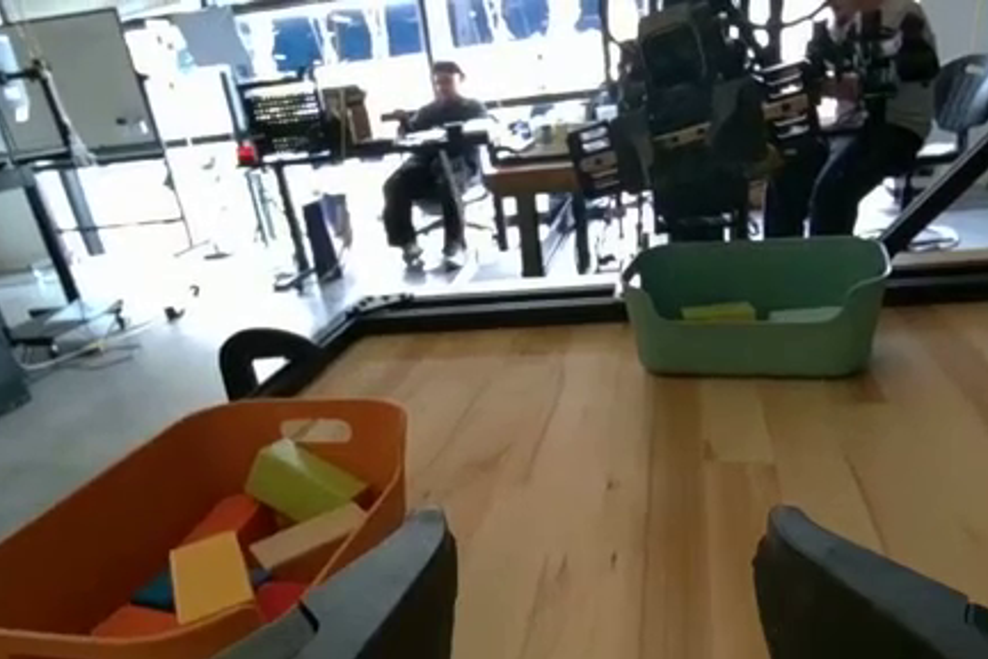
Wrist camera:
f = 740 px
In the eye-in-hand camera, how far vertically is the orange block near (211, 586) from the gripper's approach line? A rough figure will do.
Answer: down by 0.11 meters
distance left right from fingers to the red block near (236, 506)? A rough figure will do.
Answer: left by 0.18 meters
Test item: indicate whether the green block near (296, 483) is located left or right of the gripper.
Answer: left
Quick one: lateral offset from the jaws to the orange block near (211, 586)? A rough figure will do.
Answer: left by 0.14 meters
How far from the camera would you say the red block near (236, 506) is? A rough figure will do.
Answer: about 0.41 meters
After going 0.2 meters forward, am I still short of the green block near (296, 483)? (Y/N)
Answer: Y
